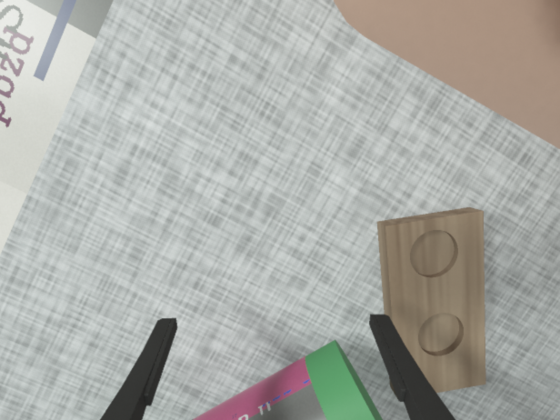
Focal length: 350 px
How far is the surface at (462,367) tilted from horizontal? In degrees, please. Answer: 0
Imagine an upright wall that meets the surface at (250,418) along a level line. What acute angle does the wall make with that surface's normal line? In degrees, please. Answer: 75
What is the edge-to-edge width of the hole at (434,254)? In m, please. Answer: 0.02
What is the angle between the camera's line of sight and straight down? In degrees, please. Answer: 12
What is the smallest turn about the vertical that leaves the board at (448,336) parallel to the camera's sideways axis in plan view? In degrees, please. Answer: 82
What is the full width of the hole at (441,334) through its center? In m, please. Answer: 0.02
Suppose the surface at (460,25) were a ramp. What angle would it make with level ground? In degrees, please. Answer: 90
